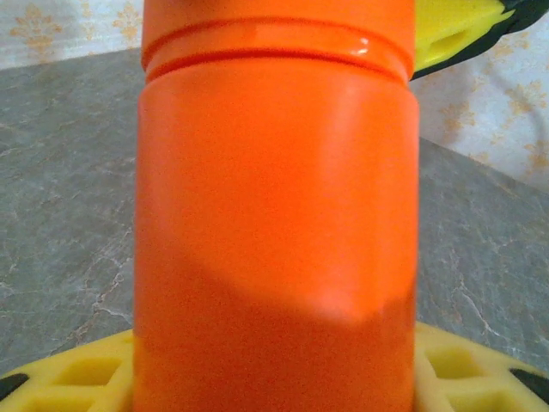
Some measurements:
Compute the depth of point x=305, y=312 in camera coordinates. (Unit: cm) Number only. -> 5.0
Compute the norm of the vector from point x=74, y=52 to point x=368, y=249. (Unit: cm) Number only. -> 53.9
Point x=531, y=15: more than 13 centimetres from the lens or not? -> Nope
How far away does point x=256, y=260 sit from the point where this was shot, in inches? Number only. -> 2.0
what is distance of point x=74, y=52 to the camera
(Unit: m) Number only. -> 0.455
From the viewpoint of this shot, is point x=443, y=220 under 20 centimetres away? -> Nope
